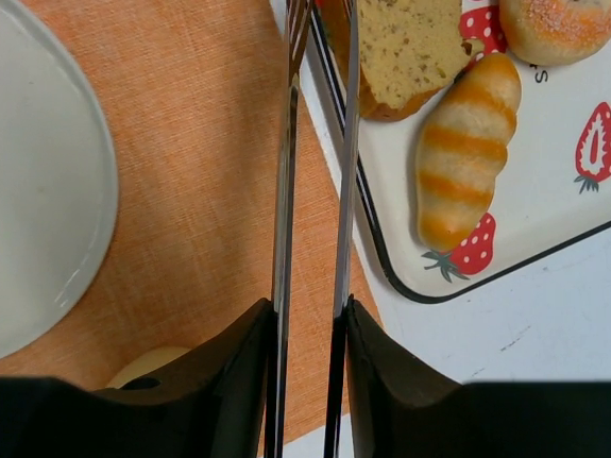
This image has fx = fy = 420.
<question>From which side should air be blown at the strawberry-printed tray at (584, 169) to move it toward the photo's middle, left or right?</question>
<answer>Right</answer>
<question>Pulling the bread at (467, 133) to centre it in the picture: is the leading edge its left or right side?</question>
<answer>Left</answer>
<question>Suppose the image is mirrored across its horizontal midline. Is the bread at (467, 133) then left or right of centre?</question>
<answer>Right</answer>
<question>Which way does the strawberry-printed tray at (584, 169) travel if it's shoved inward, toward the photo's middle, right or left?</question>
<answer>Left</answer>
